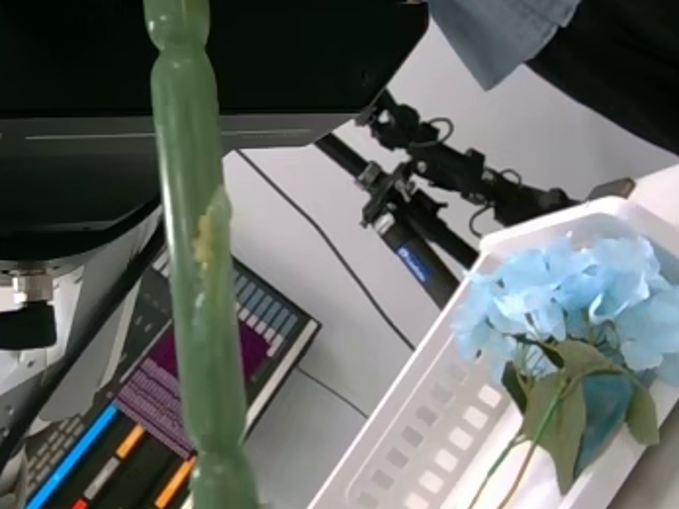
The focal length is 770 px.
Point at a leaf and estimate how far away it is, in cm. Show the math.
Position in the image: (640, 417)
Opposite edges: (642, 386), (642, 443)
Apparent size = 443 - 386 = 57 px
Real size: about 3.5 cm
Depth = focal length * real size / apparent size = 770 * 3.5 / 57 = 47.3 cm
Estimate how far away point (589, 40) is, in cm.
137.3
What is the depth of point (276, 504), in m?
2.30
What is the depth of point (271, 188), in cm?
234.6
